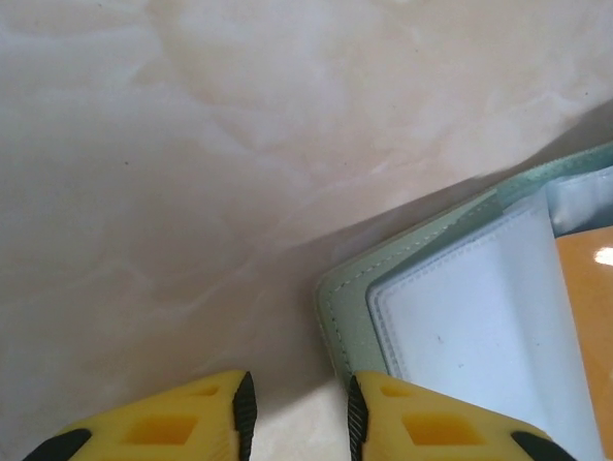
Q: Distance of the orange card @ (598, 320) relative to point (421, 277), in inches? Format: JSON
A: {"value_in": 2.6}
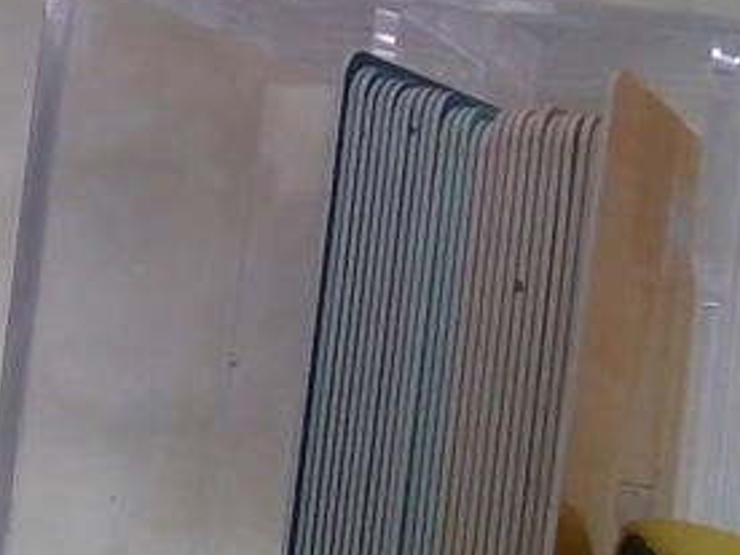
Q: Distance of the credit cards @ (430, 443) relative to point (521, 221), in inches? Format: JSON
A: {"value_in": 0.8}
